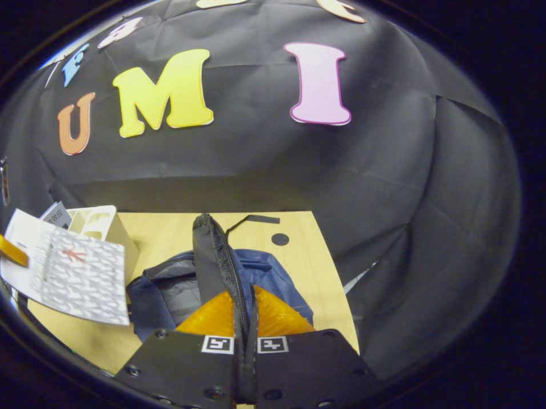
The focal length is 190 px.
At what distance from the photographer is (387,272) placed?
2.425ft

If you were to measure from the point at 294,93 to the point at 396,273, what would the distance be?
0.894 metres

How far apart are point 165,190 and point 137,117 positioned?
0.329m

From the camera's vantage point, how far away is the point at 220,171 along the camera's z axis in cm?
56.5

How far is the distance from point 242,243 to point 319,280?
26.4 centimetres

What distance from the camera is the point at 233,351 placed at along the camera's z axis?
2.10 inches

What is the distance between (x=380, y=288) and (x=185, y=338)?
1.002m

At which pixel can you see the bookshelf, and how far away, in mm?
(101, 224), 351 mm

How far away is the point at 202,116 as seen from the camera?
1.523ft

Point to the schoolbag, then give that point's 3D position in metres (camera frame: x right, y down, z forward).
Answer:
(167,289), at (-0.245, 0.227, 0.350)

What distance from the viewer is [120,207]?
0.644 metres

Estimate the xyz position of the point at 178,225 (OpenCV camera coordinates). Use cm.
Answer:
(-34.2, 8.1, 61.7)

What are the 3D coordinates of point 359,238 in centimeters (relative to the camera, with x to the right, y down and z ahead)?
(36.8, 14.9, 72.3)

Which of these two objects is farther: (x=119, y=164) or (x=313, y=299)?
(x=119, y=164)

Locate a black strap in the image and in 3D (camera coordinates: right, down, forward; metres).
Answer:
(256,218), at (-0.059, 0.058, 0.673)

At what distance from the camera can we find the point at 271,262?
17.85 inches

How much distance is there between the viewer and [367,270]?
866 millimetres

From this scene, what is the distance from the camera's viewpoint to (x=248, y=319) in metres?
0.091

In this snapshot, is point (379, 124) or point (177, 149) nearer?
point (379, 124)
